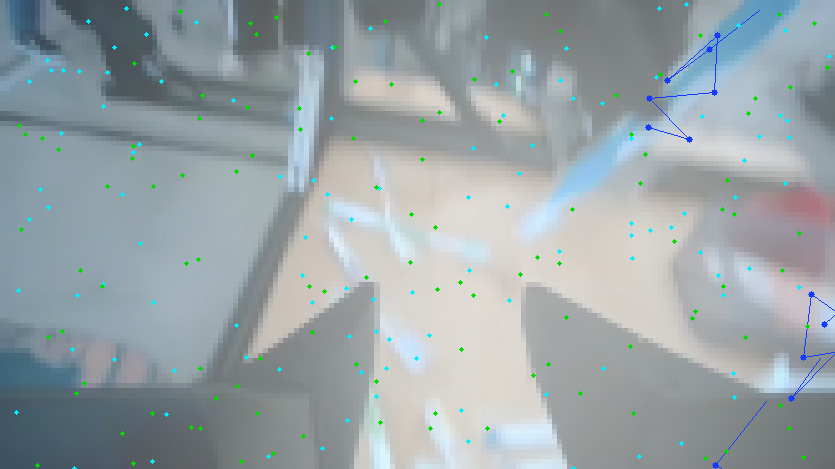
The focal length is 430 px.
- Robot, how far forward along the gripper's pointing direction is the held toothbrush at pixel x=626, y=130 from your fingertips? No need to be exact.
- ~7 centimetres
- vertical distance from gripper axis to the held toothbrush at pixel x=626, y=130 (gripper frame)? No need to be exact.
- 4 centimetres up
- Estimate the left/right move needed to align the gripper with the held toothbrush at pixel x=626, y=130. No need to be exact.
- 7 centimetres right
